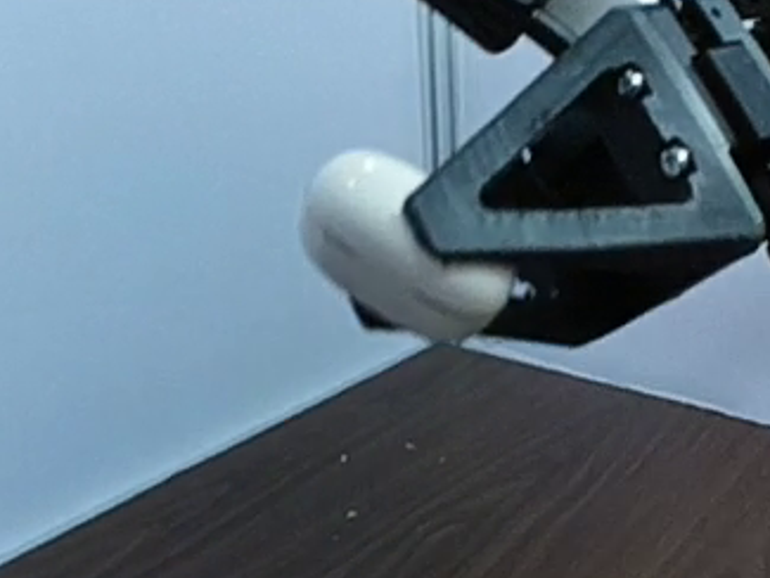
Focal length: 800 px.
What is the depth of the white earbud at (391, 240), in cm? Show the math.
Real span ~ 5.3 cm
Edge pixels: (320, 169), (479, 329)
Span in pixels = sqrt((479 - 320)**2 + (329 - 169)**2) = 226 px
Depth = focal length * real span / span in pixels = 800 * 5.3 / 226 = 18.8 cm
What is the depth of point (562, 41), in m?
0.216
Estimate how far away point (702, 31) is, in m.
0.176
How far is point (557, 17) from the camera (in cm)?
21.4
